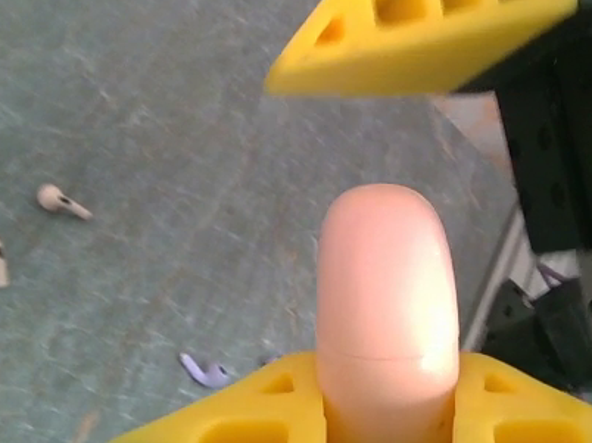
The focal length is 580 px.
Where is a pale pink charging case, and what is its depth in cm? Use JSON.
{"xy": [385, 327], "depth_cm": 7.3}
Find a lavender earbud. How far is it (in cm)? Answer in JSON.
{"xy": [206, 373], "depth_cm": 37.8}
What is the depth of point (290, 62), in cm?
11.2
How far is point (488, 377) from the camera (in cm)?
8.0
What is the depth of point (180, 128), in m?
0.474
